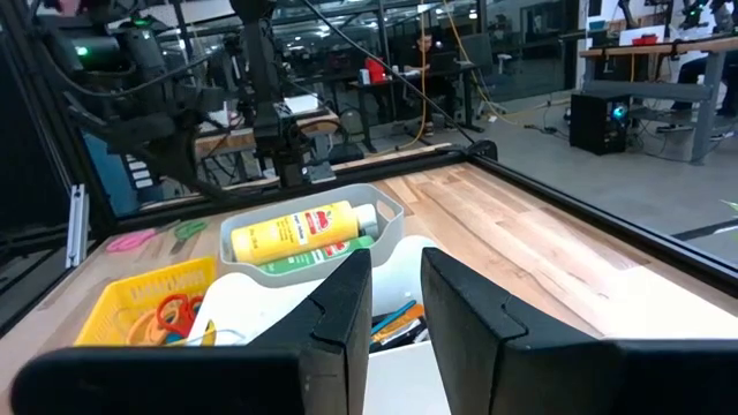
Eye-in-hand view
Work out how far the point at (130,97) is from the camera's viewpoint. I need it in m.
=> The point at (130,97) sits about 0.46 meters away.
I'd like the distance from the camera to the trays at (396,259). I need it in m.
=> 0.34 meters or so.
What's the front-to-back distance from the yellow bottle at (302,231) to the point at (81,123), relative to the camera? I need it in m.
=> The gap is 0.22 meters.
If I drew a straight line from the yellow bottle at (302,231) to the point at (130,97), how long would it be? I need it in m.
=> It comes to 0.28 meters.
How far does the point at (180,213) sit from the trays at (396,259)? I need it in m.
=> That's roughly 0.54 meters.
